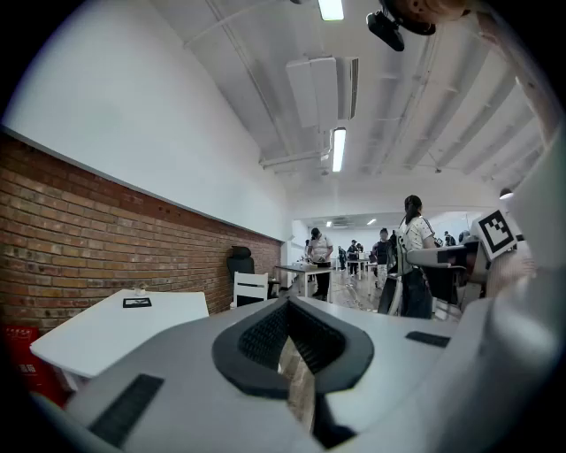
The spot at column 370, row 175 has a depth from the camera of three hundred forty-five centimetres.
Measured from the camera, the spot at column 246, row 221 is one hundred eighty-nine centimetres away.
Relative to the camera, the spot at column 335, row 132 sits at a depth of one hundred sixty-seven centimetres.
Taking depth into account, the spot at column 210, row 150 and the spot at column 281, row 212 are two hundred forty-three centimetres apart.
